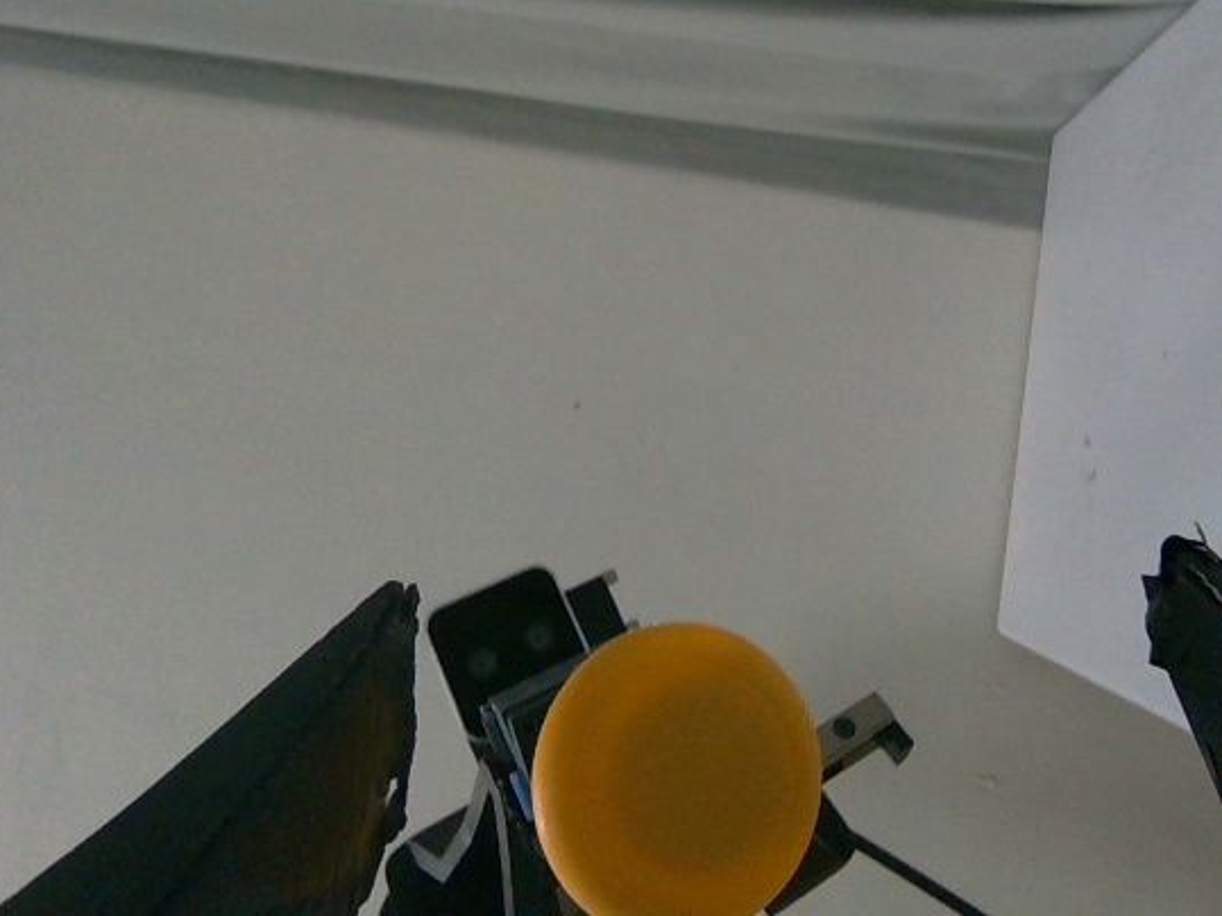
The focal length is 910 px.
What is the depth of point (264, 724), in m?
0.075
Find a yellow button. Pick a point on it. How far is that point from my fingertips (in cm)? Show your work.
Where the fingertips would meet: at (746, 586), depth ~ 10.0 cm
Yellow button: at (676, 767), depth ~ 10.7 cm
Ahead = object depth - fingertip depth = 10.7 - 10.0 = 0.7 cm
Right of the fingertips ~ -0.8 cm
Down from the fingertips ~ 2.3 cm
Distance = sqrt(ahead**2 + right**2 + down**2) = sqrt(0.7**2 + (-0.8)**2 + 2.3**2) = 2.5 cm
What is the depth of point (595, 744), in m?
0.106
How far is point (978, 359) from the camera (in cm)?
86.0
